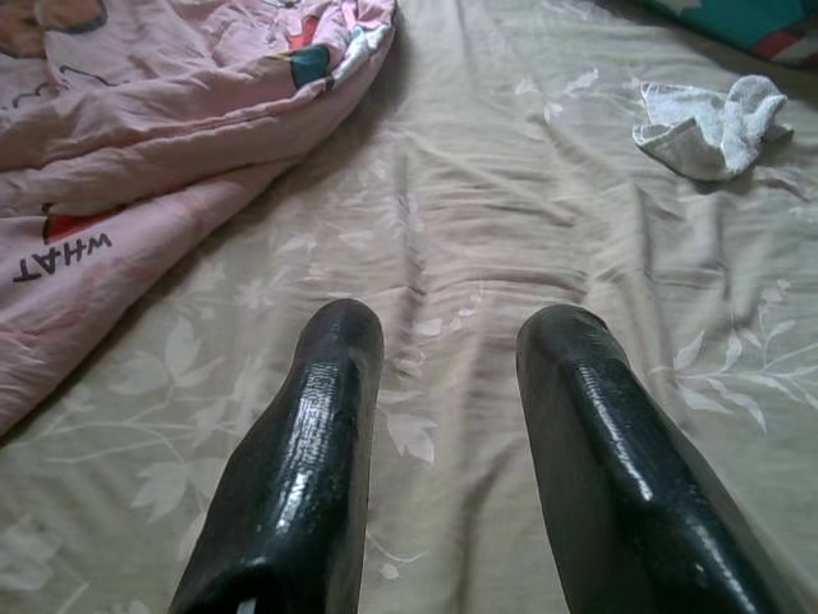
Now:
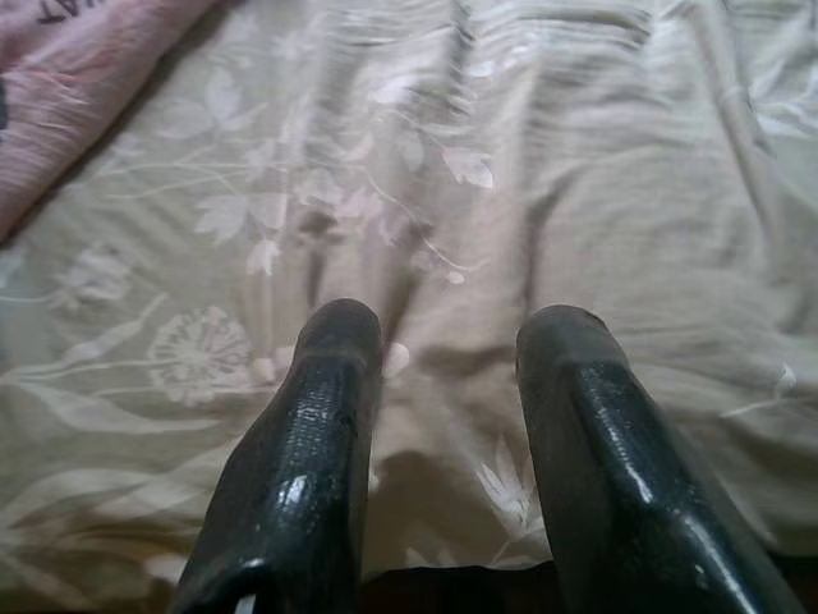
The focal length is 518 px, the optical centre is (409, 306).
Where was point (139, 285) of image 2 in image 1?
[59, 576]
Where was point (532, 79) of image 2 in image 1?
[474, 347]
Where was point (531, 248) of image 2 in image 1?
[463, 541]
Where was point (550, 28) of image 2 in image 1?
[494, 292]
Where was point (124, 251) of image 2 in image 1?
[51, 531]
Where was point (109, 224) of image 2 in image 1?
[42, 497]
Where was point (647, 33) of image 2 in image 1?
[581, 300]
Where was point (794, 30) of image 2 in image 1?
[709, 304]
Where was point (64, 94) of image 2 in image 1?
[24, 354]
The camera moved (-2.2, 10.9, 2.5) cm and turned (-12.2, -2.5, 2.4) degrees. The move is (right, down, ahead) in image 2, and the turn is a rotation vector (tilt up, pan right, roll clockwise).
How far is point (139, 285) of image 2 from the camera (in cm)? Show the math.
In image 1: (59, 576)
Lens distortion: small
Corrected for the turn = (59, 576) rotated by (12.2, 2.5, -2.4) degrees = (126, 455)
Disparity in y = 455 − 285 = 170 px
Pixels from centre = 455 − 306 = 149 px
Depth = (focal length × move down − pixels from centre × move ahead) / disparity = (518 × 10.9 − 149 × 2.5) / 170 = (5646.2 − 372.5) / 170 = 5273.7 / 170 = 31.0 cm
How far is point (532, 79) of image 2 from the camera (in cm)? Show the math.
In image 1: (474, 347)
Lens distortion: small
Corrected for the turn = (474, 347) rotated by (12.2, 2.5, -2.4) degrees = (497, 233)
Disparity in y = 233 − 79 = 154 px
Pixels from centre = 233 − 306 = -73 px
Depth = (focal length × move down − pixels from centre × move ahead) / disparity = (518 × 10.9 − (-73) × 2.5) / 154 = (5646.2 − (-182.5)) / 154 = 5828.7 / 154 = 37.8 cm
